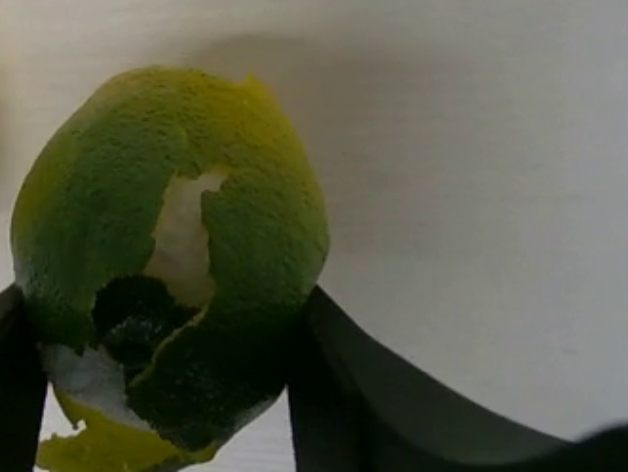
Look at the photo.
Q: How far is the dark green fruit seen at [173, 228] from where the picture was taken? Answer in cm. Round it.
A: 11 cm or so.
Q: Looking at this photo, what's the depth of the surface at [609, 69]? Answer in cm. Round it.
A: 18 cm from the camera.
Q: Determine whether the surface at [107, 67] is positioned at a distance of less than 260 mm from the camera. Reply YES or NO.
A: YES
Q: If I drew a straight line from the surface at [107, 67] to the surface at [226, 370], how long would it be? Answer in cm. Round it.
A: approx 10 cm
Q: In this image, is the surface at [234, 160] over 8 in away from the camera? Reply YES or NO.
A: NO
